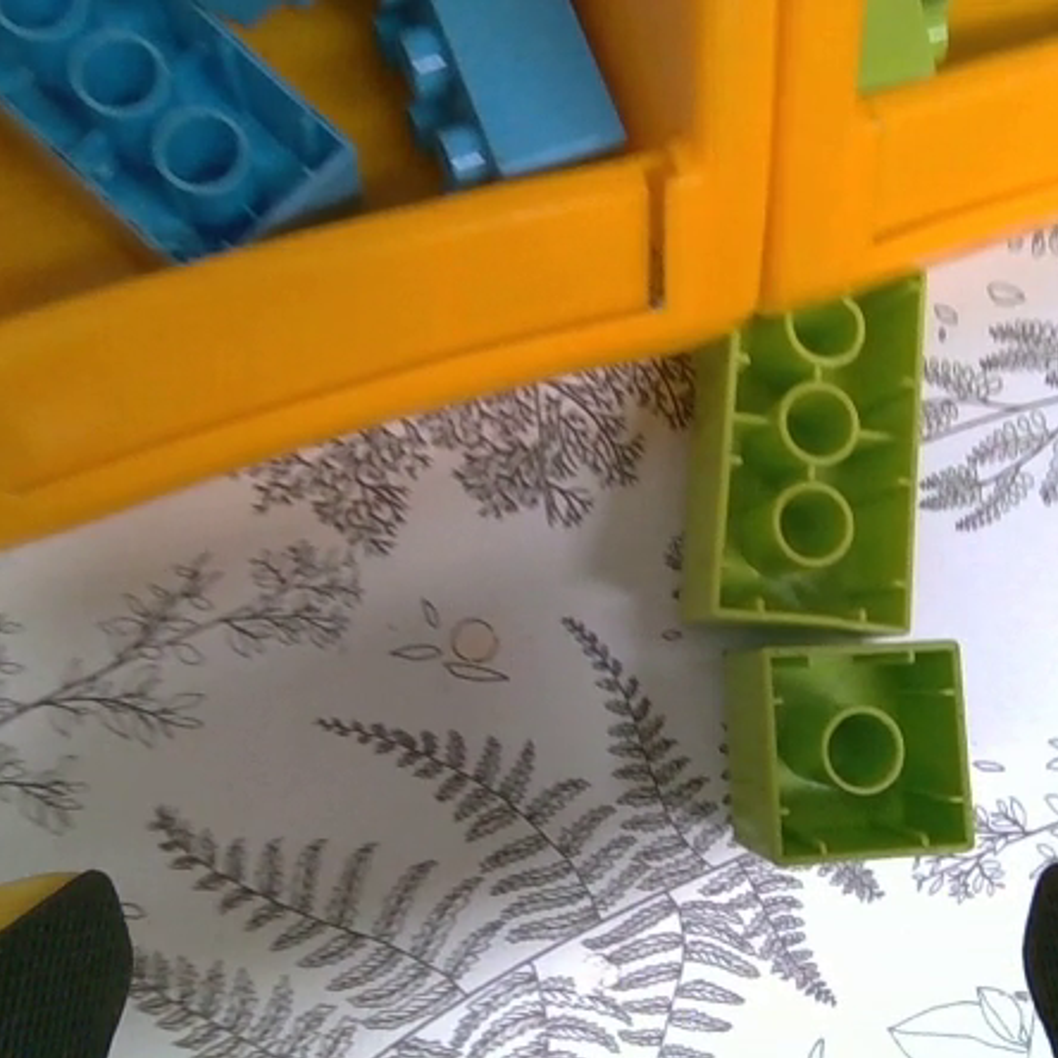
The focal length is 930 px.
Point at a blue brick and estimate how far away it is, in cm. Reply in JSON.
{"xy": [508, 89], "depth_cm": 13.0}
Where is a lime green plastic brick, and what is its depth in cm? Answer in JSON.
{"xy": [847, 737], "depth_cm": 14.7}
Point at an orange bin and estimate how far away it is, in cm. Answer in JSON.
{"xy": [5, 375], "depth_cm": 10.4}
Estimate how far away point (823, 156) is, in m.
0.12
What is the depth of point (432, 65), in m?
0.13
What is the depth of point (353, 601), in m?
0.15
